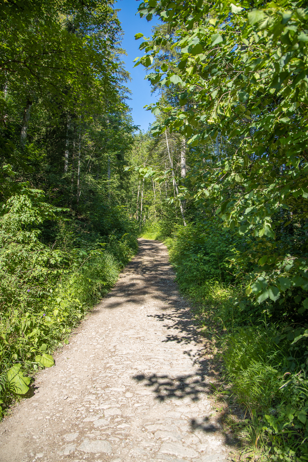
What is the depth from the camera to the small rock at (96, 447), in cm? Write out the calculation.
Edges: (78, 447), (112, 451)
Physical size across the view ≈ 33.9 cm
Size in pixels = √((112 - 78)² + (451 - 447)²) = 34 px
Focal length ≈ 230 px
Depth = focal length · physical size / size in pixels = 230 · 33.9 / 34 = 229.3 cm
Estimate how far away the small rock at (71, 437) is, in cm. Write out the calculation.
Edges: (62, 436), (78, 434)
Physical size across the view ≈ 17.3 cm
Size in pixels = √((78 - 62)² + (436 - 434)²) = 16 px
Depth = focal length · physical size / size in pixels = 230 · 17.3 / 16 = 248.7 cm
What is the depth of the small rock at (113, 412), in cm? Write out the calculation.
Edges: (103, 412), (121, 411)
Physical size across the view ≈ 20.6 cm
Size in pixels = √((121 - 103)² + (412 - 411)²) = 18 px
Depth = focal length · physical size / size in pixels = 230 · 20.6 / 18 = 263.2 cm
